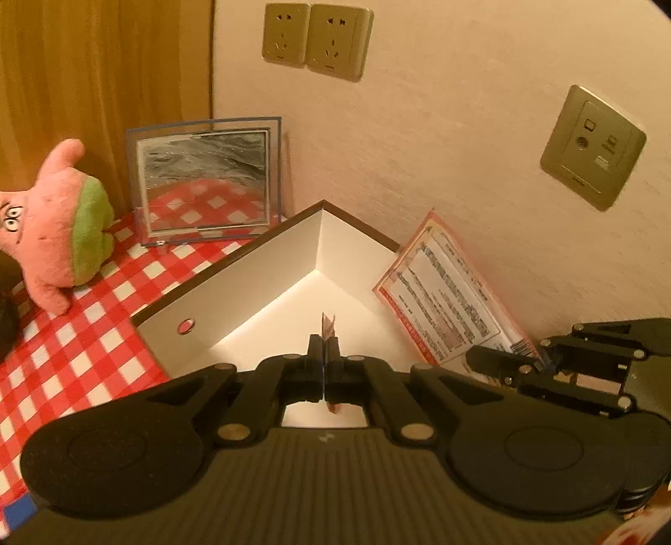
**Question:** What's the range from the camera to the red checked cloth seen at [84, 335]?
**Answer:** 304 millimeters

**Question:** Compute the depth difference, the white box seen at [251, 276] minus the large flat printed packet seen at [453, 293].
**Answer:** 138 millimeters

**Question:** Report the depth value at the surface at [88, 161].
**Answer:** 358 millimeters

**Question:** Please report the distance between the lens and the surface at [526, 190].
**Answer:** 252 millimeters

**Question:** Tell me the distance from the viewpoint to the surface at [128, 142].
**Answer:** 337 millimeters

